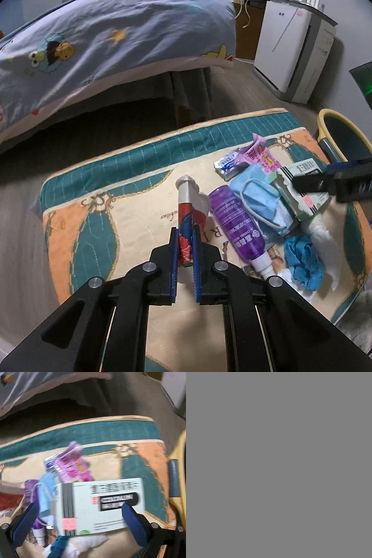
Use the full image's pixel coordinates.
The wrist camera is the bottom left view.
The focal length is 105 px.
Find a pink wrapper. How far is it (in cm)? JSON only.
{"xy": [72, 465], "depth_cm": 17.0}
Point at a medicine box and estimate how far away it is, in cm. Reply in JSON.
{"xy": [98, 505], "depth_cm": 13.0}
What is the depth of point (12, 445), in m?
0.238
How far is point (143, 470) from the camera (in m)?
0.160
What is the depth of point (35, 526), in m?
0.163
